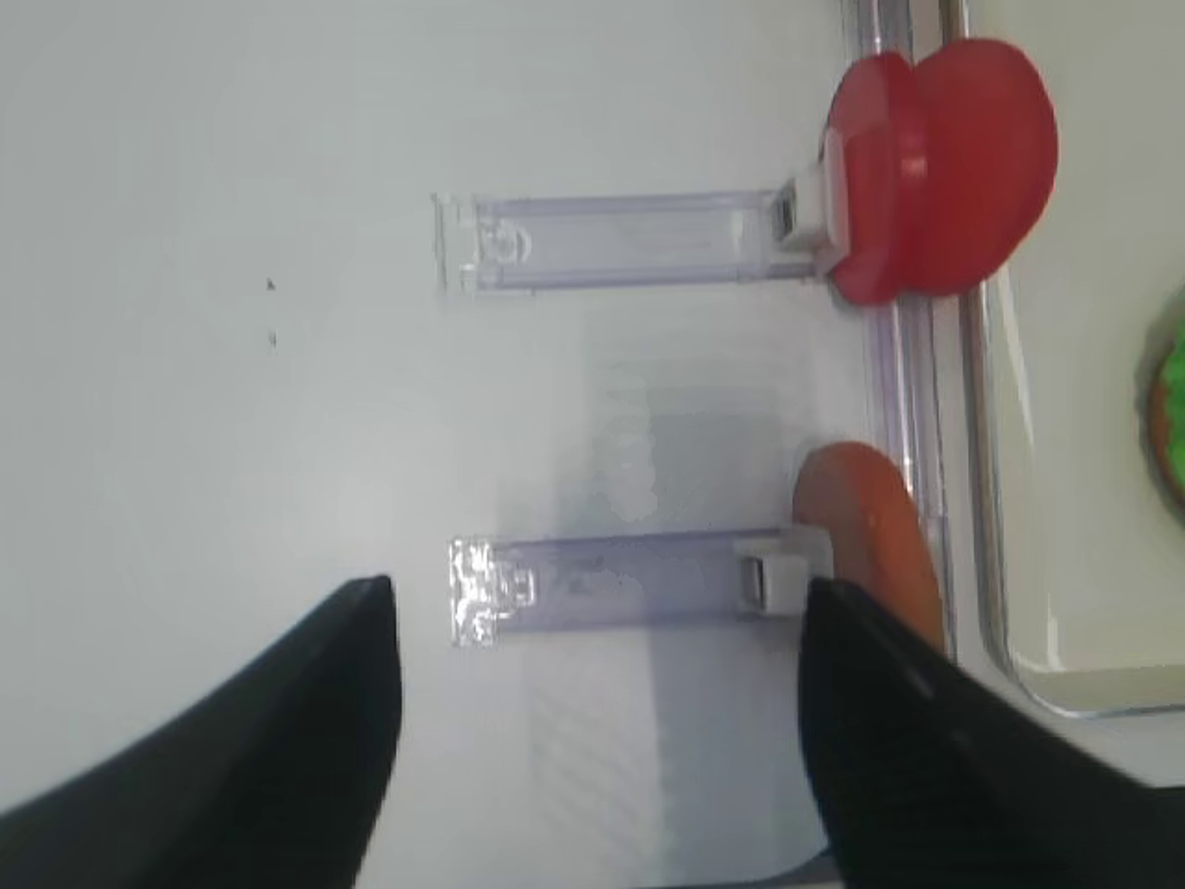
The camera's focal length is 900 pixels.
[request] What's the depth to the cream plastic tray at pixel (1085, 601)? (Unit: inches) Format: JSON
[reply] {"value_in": 13.9}
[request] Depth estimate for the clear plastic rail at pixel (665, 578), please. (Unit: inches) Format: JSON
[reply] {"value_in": 13.5}
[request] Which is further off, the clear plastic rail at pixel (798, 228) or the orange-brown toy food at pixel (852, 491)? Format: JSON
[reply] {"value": "clear plastic rail"}
